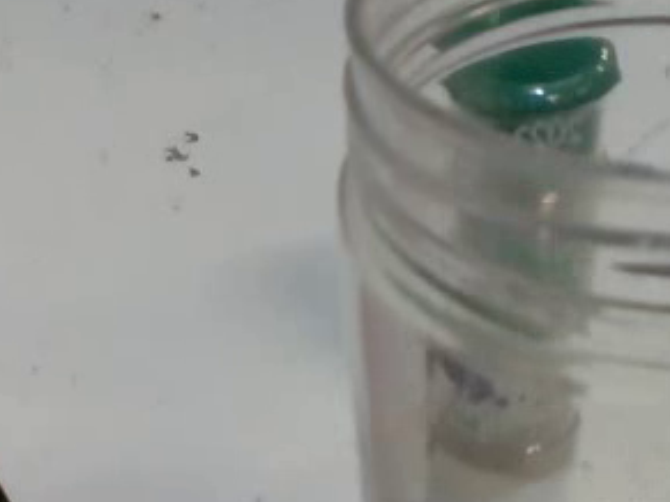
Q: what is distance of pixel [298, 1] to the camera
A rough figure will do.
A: 52 cm.
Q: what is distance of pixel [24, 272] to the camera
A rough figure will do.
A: 40 cm.
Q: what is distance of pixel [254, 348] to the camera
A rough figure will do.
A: 37 cm.
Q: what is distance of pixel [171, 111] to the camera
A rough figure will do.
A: 47 cm.
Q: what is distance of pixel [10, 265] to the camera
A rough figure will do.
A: 40 cm.
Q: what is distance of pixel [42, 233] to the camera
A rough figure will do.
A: 42 cm.
